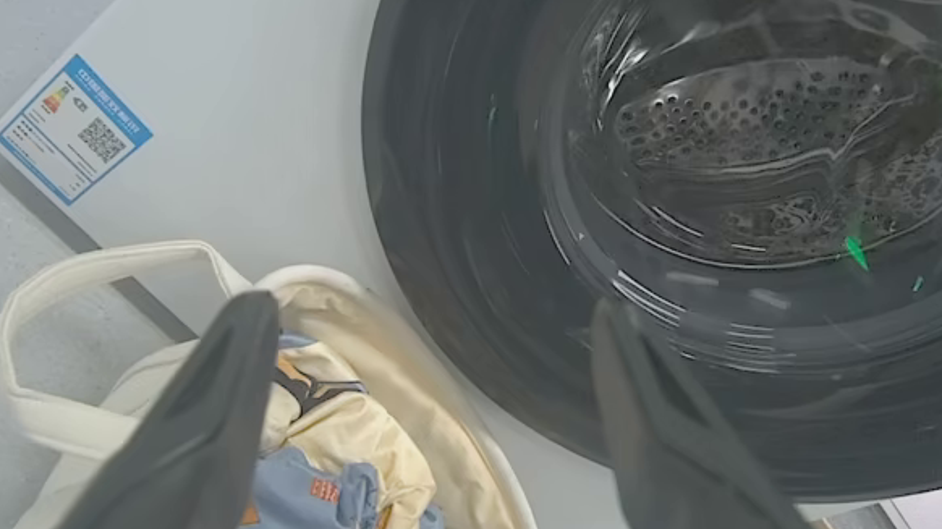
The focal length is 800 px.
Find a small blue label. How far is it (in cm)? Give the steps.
Position in the image: (75, 133)
Endpoints: (36, 97), (109, 170)
Apparent size = √((109 − 36)² + (170 − 97)²) = 103 px
Actual size ≈ 6.7 cm
Depth = focal length × actual size / apparent size = 800 × 6.7 / 103 = 52.0 cm
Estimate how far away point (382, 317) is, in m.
0.557
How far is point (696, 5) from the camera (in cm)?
43.8
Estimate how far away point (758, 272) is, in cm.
53.1
